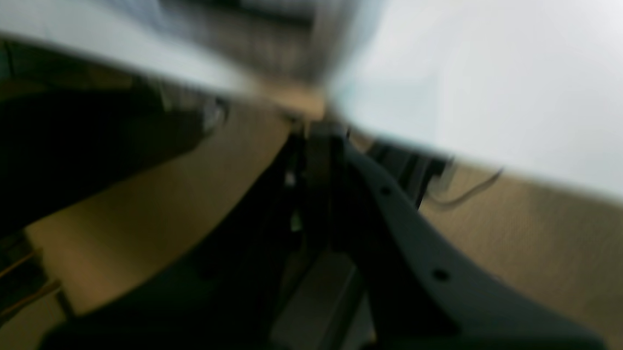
### Who's closer to the camera, the spot at (507, 140) or the spot at (217, 68)?
the spot at (507, 140)

### need distance the spot at (551, 27) to the spot at (217, 68)
11.2 cm

### The spot at (337, 156) is how far from the camera?
9.3 cm

### From this vantage point, how far off is the spot at (456, 26)?
8.2 cm

### Give me the range from the camera to the spot at (551, 27).
7.3 cm

